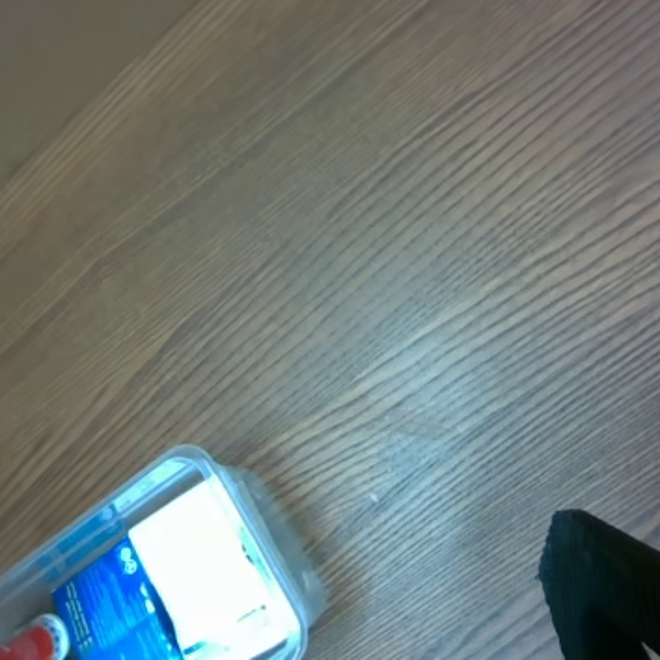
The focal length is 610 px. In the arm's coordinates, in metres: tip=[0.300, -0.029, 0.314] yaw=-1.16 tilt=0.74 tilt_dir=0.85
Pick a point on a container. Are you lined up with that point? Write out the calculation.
Container: pixel (13, 601)
Where the gripper would land if it went straight down: (432, 483)
Gap right in the picture: about -0.294 m
Gap up in the picture: about -0.087 m
Picture right, in the arm's axes = (cos(yaw), sin(yaw)) = (cos(-1.16), sin(-1.16)) = (0.399, -0.917)
Picture up, in the arm's axes = (-sin(yaw), cos(yaw)) = (0.917, 0.399)
Move = gap right * picture right + gap up * picture up = -0.294 * (0.399, -0.917) + (-0.087) * (0.917, 0.399) = (-0.197, 0.235) m
Target = tip + move = (0.300, -0.029) + (-0.197, 0.235) = (0.103, 0.206) m
Length of the move = sqrt((-0.197)^2 + 0.235^2) = 0.307 m
Lined up (within 0.02 m)? 0.307 >= 0.02, so no
